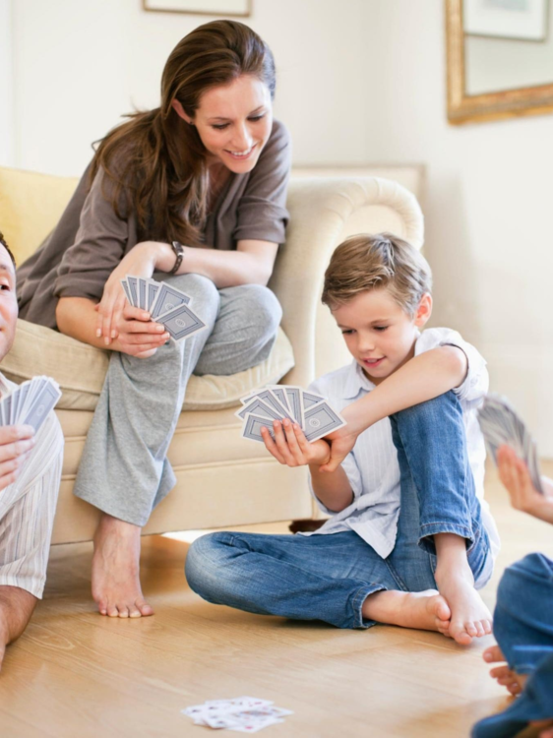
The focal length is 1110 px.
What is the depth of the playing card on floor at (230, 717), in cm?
152.9
